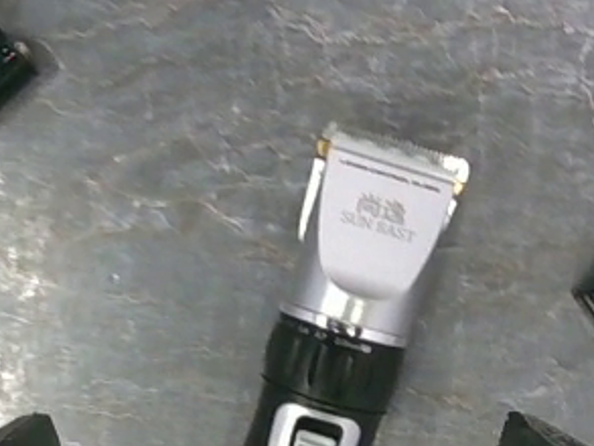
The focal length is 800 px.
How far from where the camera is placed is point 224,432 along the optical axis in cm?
25.8

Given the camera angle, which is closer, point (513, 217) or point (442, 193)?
point (442, 193)

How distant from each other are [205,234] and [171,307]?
0.026 metres

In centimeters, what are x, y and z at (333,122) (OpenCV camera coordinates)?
(1.2, -3.1, 26.0)

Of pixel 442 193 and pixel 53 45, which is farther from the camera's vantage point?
pixel 53 45

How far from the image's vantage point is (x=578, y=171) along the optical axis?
10.28 inches

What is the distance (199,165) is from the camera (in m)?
0.259

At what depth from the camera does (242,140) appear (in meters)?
0.260

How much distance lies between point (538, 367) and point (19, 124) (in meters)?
0.187

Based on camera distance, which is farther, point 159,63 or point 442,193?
point 159,63

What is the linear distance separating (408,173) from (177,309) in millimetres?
86

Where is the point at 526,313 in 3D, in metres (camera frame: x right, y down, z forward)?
(0.075, 0.030, 0.260)

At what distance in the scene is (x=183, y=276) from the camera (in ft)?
0.847

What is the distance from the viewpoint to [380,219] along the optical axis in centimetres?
22.9

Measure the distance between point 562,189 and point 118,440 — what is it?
16.8 cm

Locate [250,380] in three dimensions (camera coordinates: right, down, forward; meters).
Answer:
(-0.015, 0.052, 0.258)

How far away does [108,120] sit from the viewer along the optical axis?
10.19 inches

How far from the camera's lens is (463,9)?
261 mm

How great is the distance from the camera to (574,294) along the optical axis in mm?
260

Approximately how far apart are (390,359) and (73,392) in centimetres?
10.7

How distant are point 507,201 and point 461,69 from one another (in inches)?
1.76
